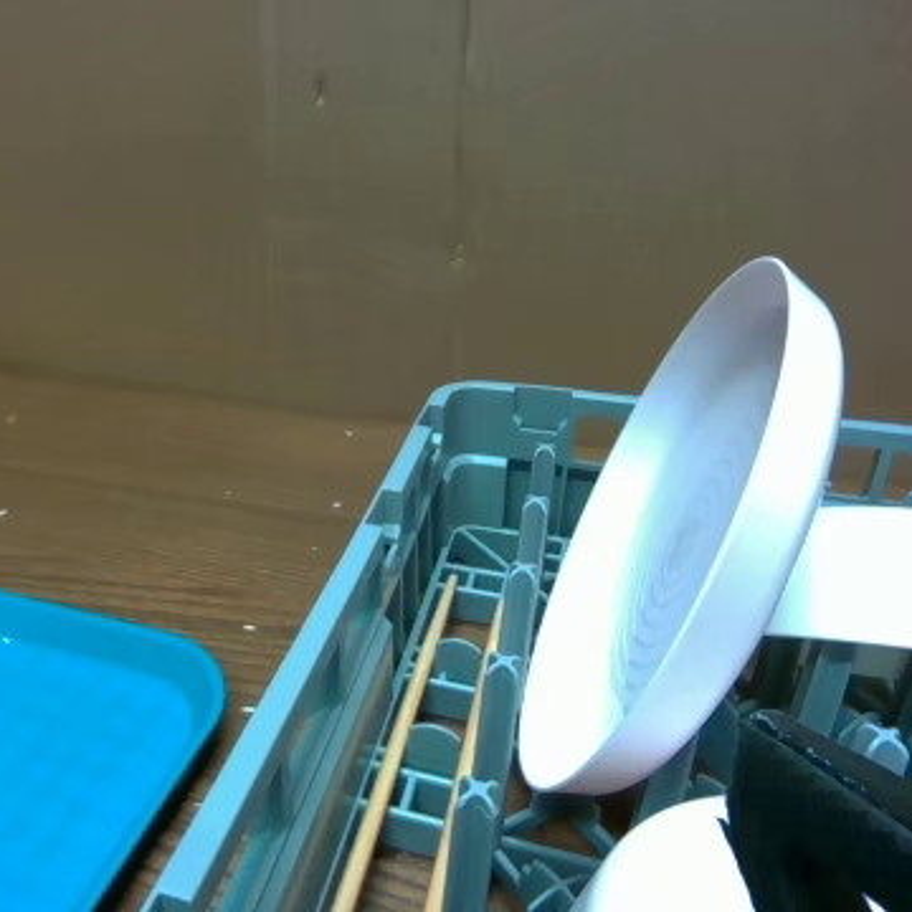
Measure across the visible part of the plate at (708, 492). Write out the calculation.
True size ≈ 14.9 cm
Edge pixels: (577, 792), (800, 281)
Size in the image = √((800 − 577)² + (792 − 281)²) = 558 px
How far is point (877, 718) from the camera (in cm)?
31.1
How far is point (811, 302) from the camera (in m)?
0.222
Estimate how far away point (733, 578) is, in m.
0.182
